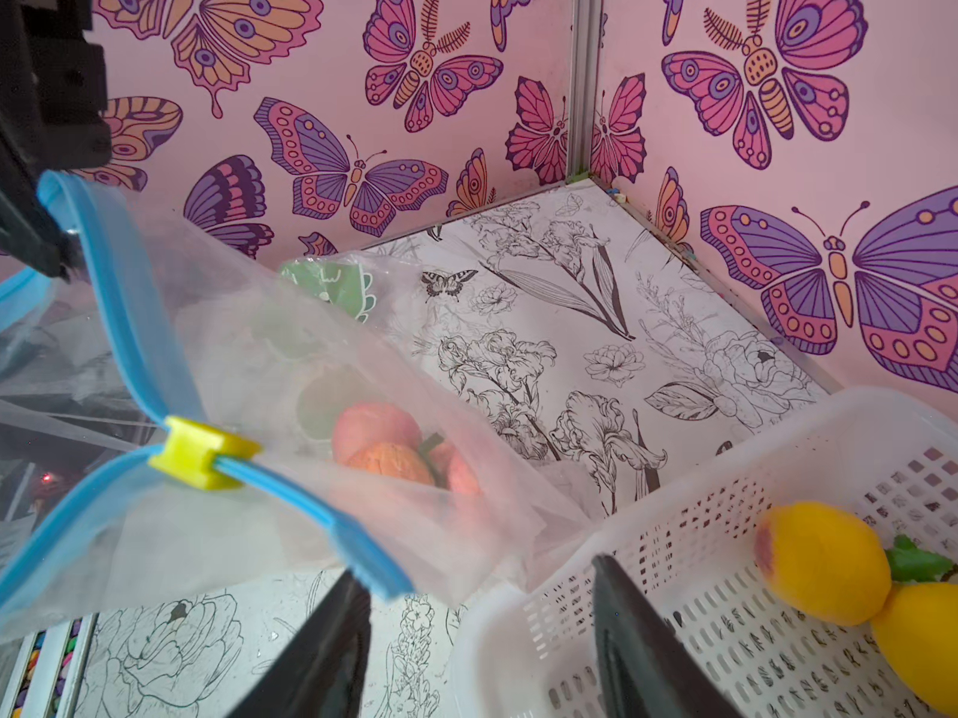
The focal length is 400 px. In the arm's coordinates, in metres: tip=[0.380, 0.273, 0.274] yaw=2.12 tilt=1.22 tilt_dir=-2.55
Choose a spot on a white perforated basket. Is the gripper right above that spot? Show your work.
White perforated basket: at (849, 422)
Where the gripper would land: (519, 695)
Error right in the picture ≈ 0.243 m
Error up in the picture ≈ 0.138 m
Picture right, in the arm's axes = (cos(yaw), sin(yaw)) = (cos(2.12), sin(2.12)) = (-0.522, 0.853)
Picture up, in the arm's axes = (-sin(yaw), cos(yaw)) = (-0.853, -0.522)
Move = error right × picture right + error up × picture up = 0.243 × (-0.522, 0.853) + 0.138 × (-0.853, -0.522) = (-0.245, 0.135) m
New position = tip + move = (0.380, 0.273) + (-0.245, 0.135) = (0.135, 0.408) m
Distance to move = √((-0.245)² + 0.135²) = 0.280 m
Lined up (within 0.02 m)? 0.280 ≥ 0.02, so no
